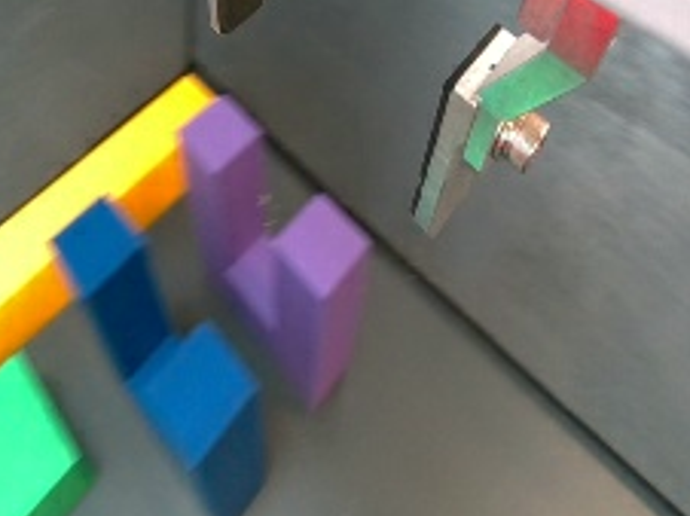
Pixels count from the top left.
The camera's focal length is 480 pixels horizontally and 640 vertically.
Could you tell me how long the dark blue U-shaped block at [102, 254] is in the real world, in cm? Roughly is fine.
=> 7
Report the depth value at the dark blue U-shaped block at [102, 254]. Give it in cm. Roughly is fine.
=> 20
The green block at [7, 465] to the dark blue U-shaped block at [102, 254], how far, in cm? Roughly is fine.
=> 10
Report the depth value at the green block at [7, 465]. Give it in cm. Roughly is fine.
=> 23
